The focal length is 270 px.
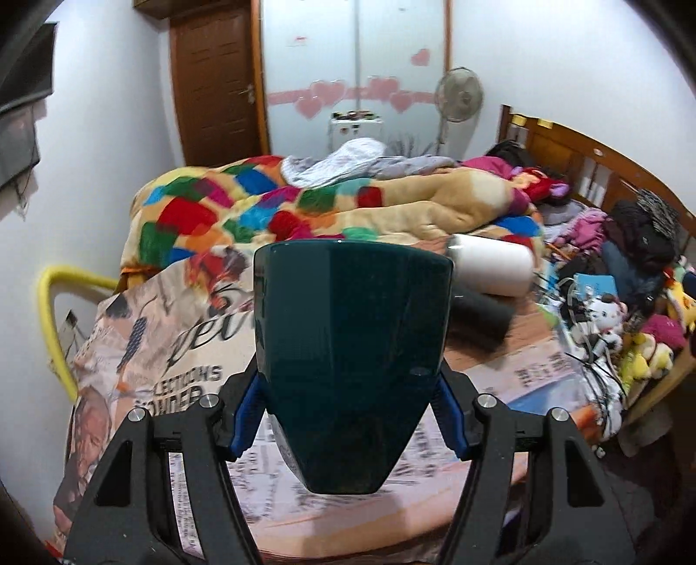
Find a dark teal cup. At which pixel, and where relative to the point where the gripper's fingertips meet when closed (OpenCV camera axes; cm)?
[352,351], offset (0.1, -1.5, -5.8)

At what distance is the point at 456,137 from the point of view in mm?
1892

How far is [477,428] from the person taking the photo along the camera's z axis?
64mm

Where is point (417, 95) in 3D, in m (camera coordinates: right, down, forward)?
(0.566, -1.526, 1.773)

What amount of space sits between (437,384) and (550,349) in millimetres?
347

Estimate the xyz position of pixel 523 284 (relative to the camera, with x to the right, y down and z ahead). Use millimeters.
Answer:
(259, 6, 337)

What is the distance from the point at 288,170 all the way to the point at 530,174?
1024mm

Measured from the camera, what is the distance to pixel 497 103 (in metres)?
1.320

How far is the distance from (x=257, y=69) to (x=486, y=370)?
2.129m

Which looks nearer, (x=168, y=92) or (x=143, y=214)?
(x=143, y=214)

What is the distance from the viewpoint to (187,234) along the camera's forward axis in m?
0.569

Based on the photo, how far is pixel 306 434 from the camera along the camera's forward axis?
77mm

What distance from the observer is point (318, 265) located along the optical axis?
7.1 centimetres

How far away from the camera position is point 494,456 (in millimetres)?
49

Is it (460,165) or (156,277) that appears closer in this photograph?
(156,277)

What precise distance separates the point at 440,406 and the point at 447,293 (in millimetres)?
41

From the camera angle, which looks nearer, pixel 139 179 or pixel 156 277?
pixel 156 277

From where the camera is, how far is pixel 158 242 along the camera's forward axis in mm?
562
